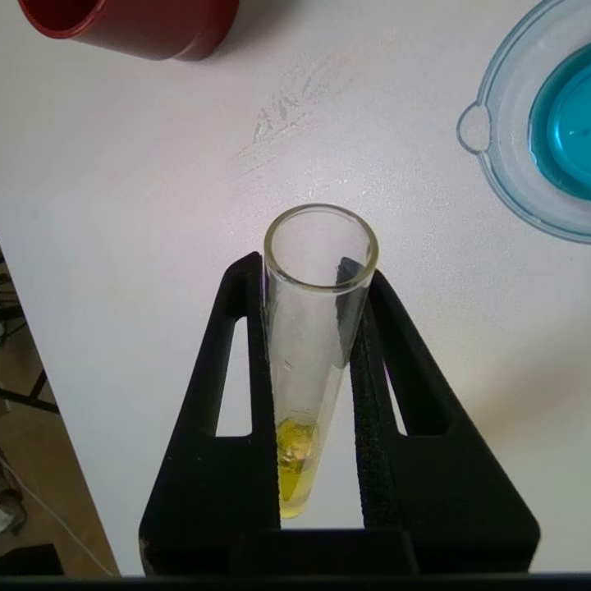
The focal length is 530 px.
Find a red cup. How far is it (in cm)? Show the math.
Position in the image: (153, 29)
Endpoints: (38, 30), (228, 30)
Apparent span = 228 - 38 = 190 px
Real span ≈ 10.0 cm
Depth = focal length × real span / apparent span = 530 × 10.0 / 190 = 27.9 cm
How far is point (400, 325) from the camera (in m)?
0.104
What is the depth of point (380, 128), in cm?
26.0
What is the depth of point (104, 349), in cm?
40.5
